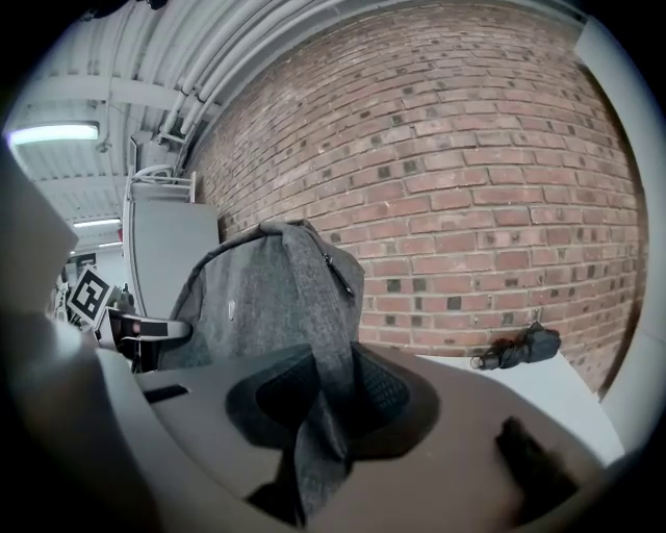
depth at the spot at x=403, y=170:
40.7 centimetres
nearer item, the spot at x=404, y=206 vs the spot at x=233, y=174:
The spot at x=404, y=206
lens-to-spot at x=417, y=245 distance:
42.5 centimetres
